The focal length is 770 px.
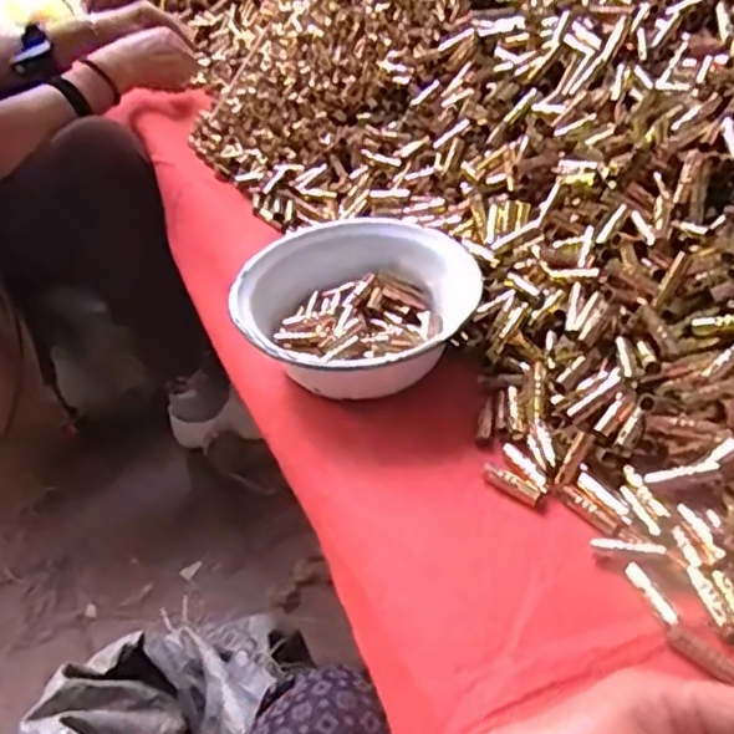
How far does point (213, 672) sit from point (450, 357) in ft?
1.232

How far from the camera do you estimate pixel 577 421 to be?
493mm

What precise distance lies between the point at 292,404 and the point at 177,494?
0.674m

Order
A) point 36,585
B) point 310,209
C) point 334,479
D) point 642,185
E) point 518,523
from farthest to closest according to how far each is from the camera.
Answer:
1. point 36,585
2. point 310,209
3. point 642,185
4. point 334,479
5. point 518,523

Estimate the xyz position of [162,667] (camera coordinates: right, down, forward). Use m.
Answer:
(-0.183, 0.269, 0.693)

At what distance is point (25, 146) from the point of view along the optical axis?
91.2cm

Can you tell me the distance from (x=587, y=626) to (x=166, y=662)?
444 millimetres

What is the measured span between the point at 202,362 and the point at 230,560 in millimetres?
271

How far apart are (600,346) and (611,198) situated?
132 millimetres

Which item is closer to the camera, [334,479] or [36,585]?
[334,479]

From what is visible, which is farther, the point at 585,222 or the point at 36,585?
the point at 36,585

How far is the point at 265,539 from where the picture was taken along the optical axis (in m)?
1.055

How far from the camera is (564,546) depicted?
17.60 inches

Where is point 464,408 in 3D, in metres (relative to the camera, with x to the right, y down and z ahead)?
(0.068, 0.029, 0.541)

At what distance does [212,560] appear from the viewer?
1.035 m

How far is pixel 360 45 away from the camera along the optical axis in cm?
83.9

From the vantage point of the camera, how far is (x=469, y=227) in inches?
25.54

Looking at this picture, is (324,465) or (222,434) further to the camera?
(222,434)

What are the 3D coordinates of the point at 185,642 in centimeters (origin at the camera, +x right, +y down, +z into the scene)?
(-17.5, 26.7, 75.0)

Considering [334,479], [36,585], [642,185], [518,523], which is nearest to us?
[518,523]

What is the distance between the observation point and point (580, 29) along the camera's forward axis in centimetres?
71.1

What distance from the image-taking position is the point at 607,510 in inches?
18.04

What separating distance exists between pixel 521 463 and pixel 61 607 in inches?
30.00
